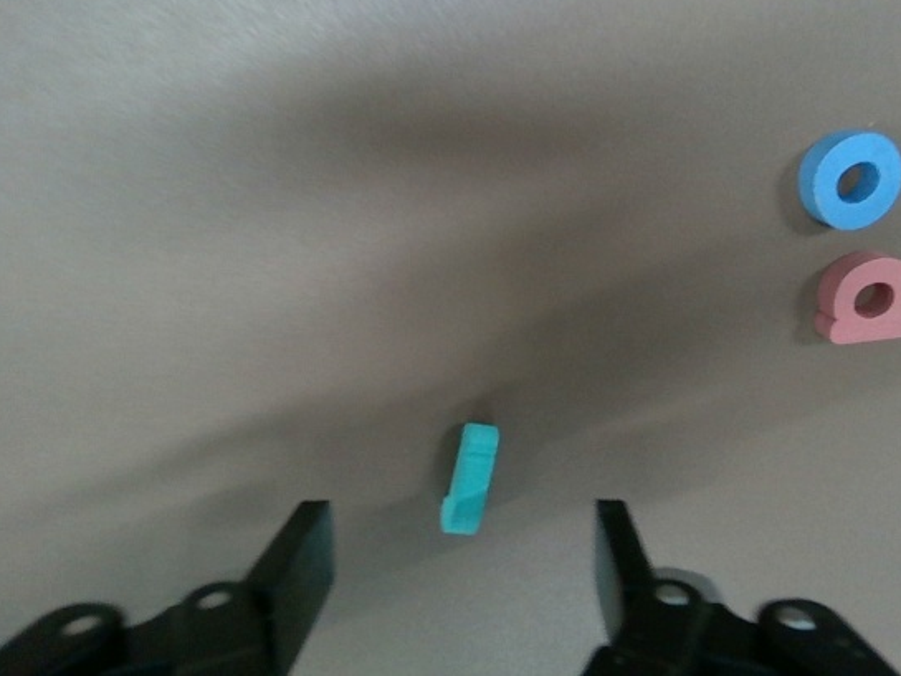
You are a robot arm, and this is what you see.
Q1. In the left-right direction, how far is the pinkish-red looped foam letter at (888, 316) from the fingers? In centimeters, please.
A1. I'd say 11.8 centimeters to the right.

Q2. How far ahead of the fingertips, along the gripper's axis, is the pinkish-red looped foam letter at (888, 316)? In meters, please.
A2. Roughly 0.019 meters ahead of the tips.

